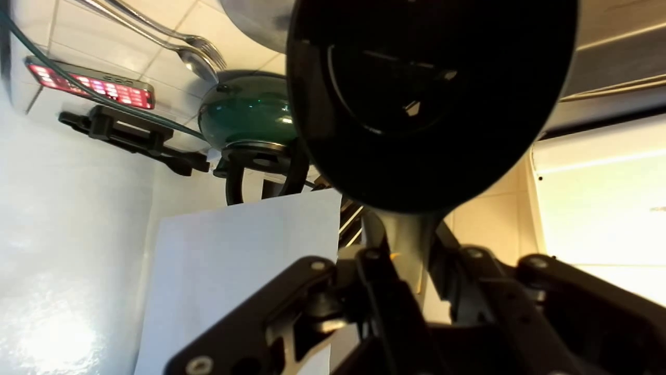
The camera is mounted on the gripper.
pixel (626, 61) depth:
37.4 cm.
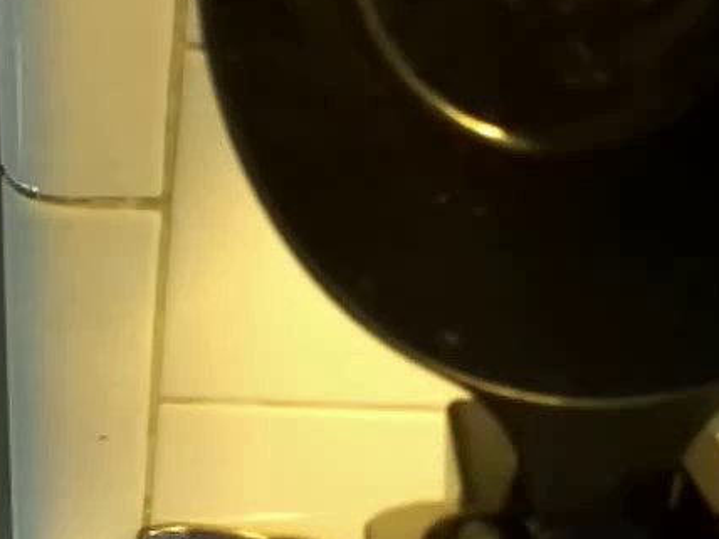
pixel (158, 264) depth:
32.5 cm.
